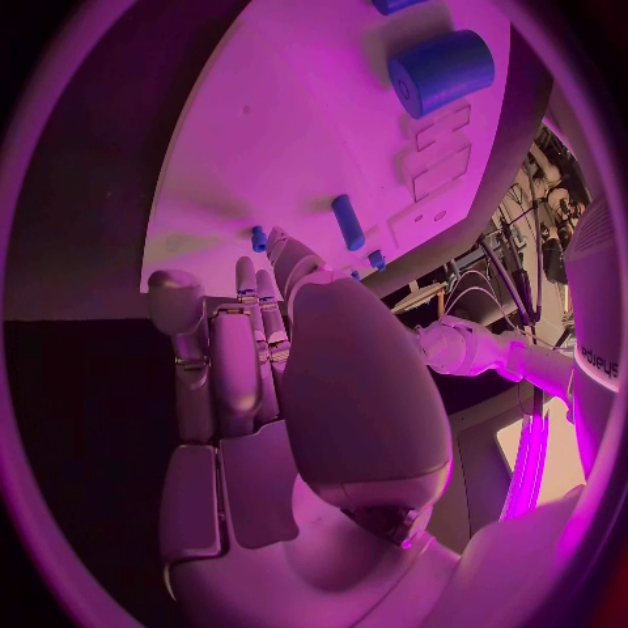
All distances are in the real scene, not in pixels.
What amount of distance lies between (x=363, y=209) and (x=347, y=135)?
0.084m

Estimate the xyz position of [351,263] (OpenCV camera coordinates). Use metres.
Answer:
(0.071, -0.067, 0.290)

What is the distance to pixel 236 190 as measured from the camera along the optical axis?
0.108 m

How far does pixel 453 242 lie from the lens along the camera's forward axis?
0.382 metres

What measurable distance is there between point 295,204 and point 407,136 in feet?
0.355

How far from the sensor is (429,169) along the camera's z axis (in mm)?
116

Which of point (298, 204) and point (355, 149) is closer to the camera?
point (355, 149)

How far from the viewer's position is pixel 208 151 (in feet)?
0.250

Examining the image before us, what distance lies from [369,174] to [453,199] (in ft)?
0.569

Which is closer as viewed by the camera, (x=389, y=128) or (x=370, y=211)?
(x=389, y=128)

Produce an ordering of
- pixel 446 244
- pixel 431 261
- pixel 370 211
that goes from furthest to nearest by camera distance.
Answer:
pixel 431 261, pixel 446 244, pixel 370 211

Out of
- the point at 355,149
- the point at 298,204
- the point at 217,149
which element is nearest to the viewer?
the point at 217,149

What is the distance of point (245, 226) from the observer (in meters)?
0.142

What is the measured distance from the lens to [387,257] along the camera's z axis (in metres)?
0.315

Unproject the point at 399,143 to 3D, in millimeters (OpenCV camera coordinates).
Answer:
(75, -113, 108)

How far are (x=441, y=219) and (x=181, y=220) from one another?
1.156 ft

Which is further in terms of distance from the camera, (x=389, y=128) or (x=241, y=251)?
(x=241, y=251)

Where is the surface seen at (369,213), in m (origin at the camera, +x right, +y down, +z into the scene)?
(0.070, -0.092, 0.185)

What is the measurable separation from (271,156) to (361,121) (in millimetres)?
65

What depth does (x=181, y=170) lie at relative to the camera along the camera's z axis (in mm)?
77

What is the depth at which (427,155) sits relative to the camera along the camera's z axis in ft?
0.347

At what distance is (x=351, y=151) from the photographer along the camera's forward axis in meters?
0.109
